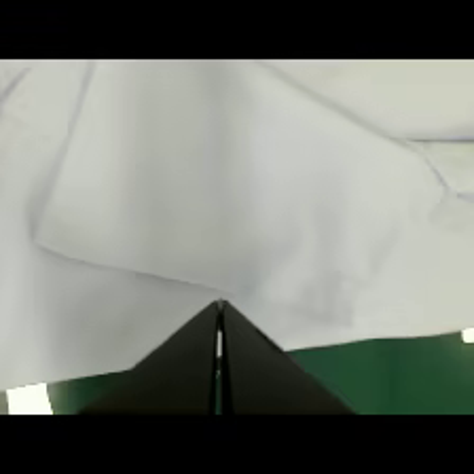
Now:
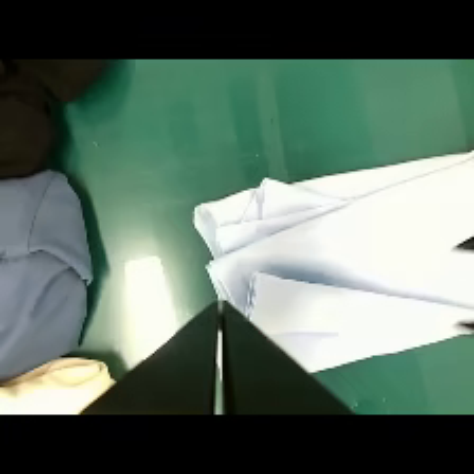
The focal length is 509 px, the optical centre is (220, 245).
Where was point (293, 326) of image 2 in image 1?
[171, 256]
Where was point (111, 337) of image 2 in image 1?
out of view
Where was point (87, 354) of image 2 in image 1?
out of view
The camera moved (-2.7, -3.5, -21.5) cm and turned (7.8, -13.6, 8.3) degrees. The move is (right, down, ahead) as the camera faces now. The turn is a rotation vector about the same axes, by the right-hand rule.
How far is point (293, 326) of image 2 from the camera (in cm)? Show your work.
Same point in image 1: (171, 256)
Lens distortion: small
With the camera's turn undone = (171, 256) rotated by (-7.8, 13.6, -8.3) degrees = (300, 325)
Parallax in x = 300 − 293 = 7 px, too small to triangulate
Depth by eye ≈ 45.8 cm
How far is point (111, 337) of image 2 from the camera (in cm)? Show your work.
Same point in image 1: out of view, so can't triangulate
Depth by eye ≈ 48.6 cm
